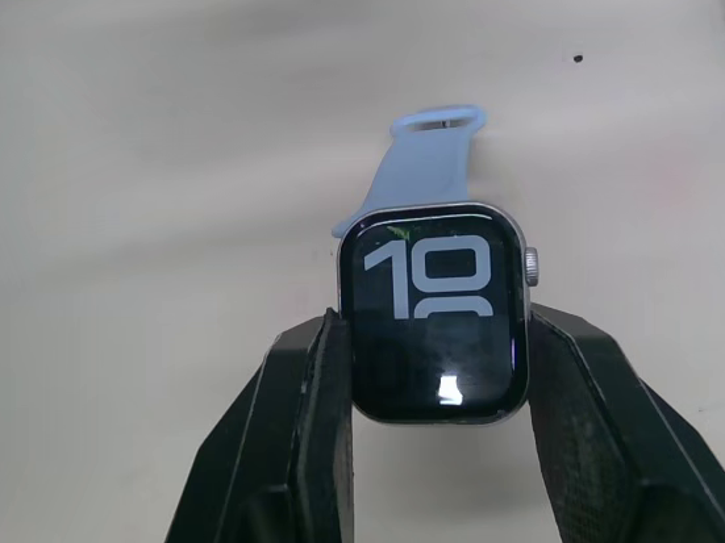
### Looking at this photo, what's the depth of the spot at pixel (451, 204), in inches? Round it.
4 inches

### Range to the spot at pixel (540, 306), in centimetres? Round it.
10 centimetres

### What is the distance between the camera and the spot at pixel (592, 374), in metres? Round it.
0.07 metres

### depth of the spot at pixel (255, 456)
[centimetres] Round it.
6 centimetres

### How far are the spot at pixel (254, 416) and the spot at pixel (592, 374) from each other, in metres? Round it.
0.04 metres

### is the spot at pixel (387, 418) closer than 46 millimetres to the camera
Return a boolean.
false

